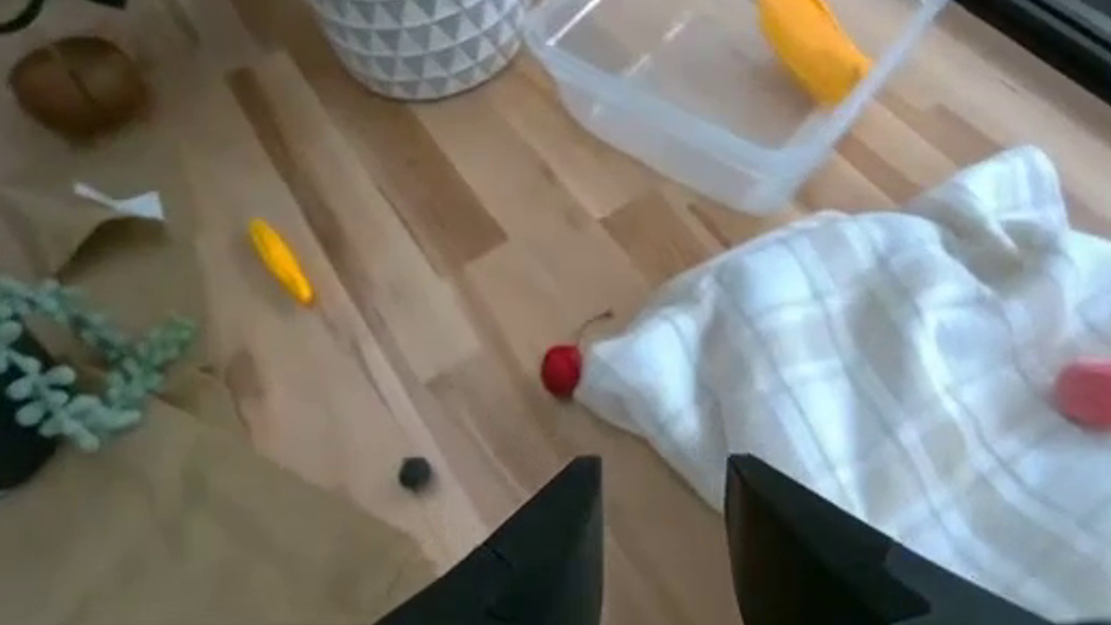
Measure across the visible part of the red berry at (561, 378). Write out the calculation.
True size ≈ 2.5 cm
Edge pixels: (561, 344), (561, 398)
Apparent size = 398 - 344 = 54 px
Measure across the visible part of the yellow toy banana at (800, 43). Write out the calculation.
True size ≈ 3.5 cm
Edge pixels: (780, 59), (835, 18)
Apparent size = √((835 - 780)² + (59 - 18)²) = 69 px
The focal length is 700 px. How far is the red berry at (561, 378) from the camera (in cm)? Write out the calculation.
Depth = focal length · true size / apparent size = 700 · 2.5 / 54 = 32.4 cm
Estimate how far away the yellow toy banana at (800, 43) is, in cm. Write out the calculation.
Depth = focal length · true size / apparent size = 700 · 3.5 / 69 = 35.5 cm
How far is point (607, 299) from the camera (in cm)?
35.5
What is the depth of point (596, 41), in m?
0.436
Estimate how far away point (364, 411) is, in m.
0.334
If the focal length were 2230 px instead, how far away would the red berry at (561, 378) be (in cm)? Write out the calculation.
Depth = focal length · true size / apparent size = 2230 · 2.5 / 54 = 103.2 cm
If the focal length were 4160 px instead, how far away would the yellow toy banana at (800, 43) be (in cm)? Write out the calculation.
Depth = focal length · true size / apparent size = 4160 · 3.5 / 69 = 211.0 cm
